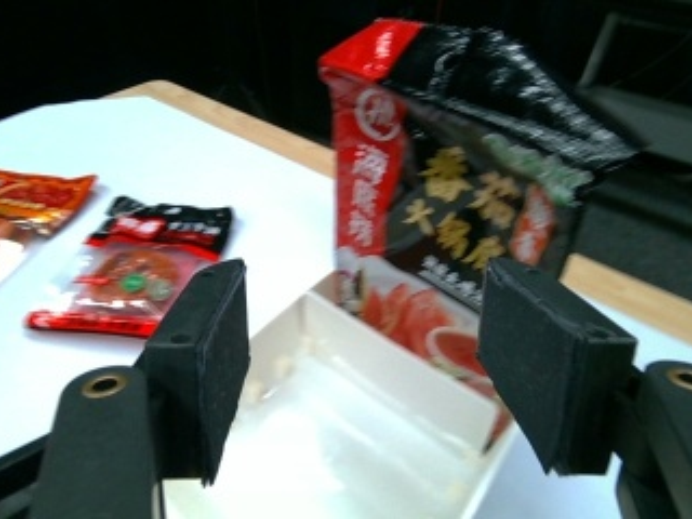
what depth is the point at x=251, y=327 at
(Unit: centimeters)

Roughly 33.7 cm from the viewpoint.

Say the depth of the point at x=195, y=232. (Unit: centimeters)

Approximately 40.1 cm.

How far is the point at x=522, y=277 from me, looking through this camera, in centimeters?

Looks like 8.9 cm.

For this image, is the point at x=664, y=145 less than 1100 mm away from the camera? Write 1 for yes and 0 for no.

0

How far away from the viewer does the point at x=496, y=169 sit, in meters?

Close to 0.178 m.

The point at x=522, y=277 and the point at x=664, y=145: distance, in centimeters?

The distance is about 166.4 cm.

